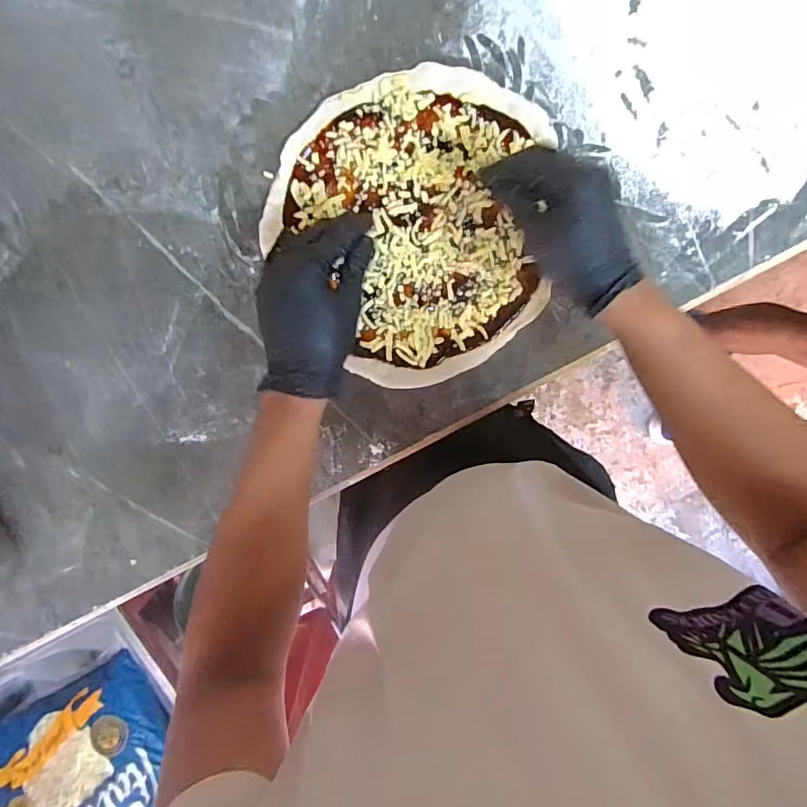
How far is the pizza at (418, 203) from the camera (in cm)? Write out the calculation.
Edges: (423, 62), (423, 388)
Actual size ≈ 33.3 cm
Apparent size = 388 - 62 = 326 px
Focal length ≈ 510 px
Distance = focal length * actual size / apparent size = 510 * 33.3 / 326 = 52.1 cm
